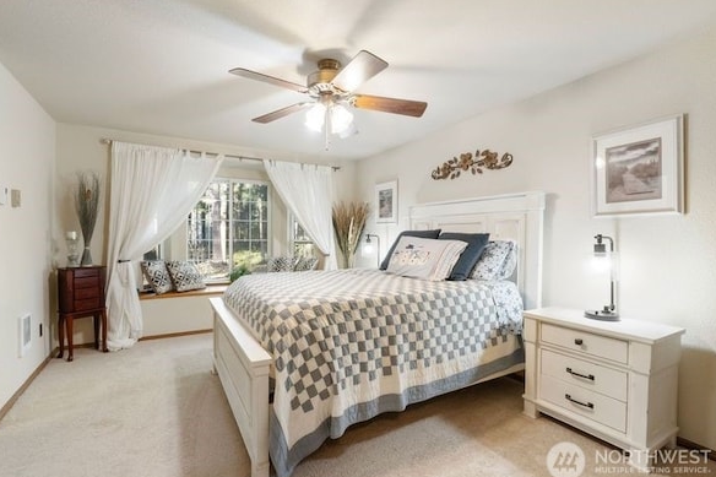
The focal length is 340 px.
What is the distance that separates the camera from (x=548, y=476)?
1690 mm

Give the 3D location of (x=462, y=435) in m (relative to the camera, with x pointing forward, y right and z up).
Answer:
(2.02, 0.62, -1.17)

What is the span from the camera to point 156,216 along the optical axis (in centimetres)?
379

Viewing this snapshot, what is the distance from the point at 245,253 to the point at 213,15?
11.2 feet

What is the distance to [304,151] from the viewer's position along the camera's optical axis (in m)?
4.54

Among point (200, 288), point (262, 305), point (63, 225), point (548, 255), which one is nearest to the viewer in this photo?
point (262, 305)

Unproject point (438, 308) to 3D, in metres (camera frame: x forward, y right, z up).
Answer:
(2.17, 0.50, -0.44)

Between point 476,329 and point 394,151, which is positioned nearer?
point 476,329

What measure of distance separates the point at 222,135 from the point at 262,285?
221 cm

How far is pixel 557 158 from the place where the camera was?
2667 millimetres

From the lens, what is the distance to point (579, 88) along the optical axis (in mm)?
2535

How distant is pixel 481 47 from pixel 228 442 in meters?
2.74

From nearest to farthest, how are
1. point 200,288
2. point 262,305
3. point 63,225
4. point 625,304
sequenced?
1. point 262,305
2. point 625,304
3. point 63,225
4. point 200,288

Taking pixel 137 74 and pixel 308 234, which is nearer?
pixel 137 74

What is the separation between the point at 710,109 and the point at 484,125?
1521mm

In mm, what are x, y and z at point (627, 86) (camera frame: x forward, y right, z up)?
(2287, 1728, 976)

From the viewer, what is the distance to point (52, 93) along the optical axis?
2.68 meters

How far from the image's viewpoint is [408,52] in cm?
213

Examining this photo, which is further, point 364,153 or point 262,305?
point 364,153

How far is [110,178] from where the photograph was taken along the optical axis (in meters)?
3.58

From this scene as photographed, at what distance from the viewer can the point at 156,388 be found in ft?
8.39

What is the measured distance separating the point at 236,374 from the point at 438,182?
2783 mm

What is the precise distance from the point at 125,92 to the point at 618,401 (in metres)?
3.90
